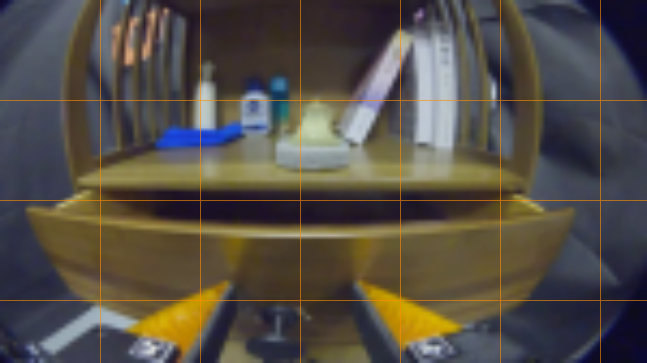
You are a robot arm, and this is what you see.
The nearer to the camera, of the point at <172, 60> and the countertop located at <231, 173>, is the countertop located at <231, 173>.
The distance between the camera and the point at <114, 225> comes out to 117 millimeters.
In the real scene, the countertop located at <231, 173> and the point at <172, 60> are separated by 454 millimeters, point to point.
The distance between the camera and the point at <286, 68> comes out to 488 millimeters.
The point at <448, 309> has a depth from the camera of 154 millimeters.
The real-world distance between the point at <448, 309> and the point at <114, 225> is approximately 259 millimeters.
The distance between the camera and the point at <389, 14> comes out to 443 millimeters.
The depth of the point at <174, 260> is 126 millimeters.
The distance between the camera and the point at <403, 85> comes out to 417 millimeters.
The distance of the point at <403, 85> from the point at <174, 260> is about 464 millimeters.
